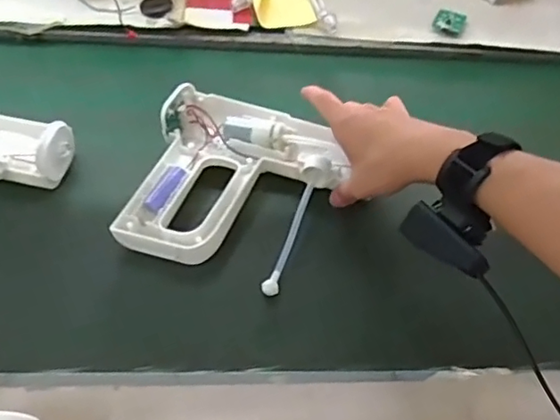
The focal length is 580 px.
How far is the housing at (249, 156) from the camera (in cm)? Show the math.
Edge pixels: (160, 112), (348, 175)
Physical size ≈ 18.2 cm
Apparent size = √((348 - 160)² + (175 - 112)²) = 198 px
Distance from the camera = focal length × physical size / apparent size = 580 × 18.2 / 198 = 53.3 cm
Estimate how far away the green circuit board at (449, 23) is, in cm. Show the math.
Edge pixels: (433, 18), (465, 27)
Physical size ≈ 4.0 cm
Apparent size = √((465 - 433)² + (27 - 18)²) = 33 px
Distance from the camera = focal length × physical size / apparent size = 580 × 4.0 / 33 = 70.3 cm
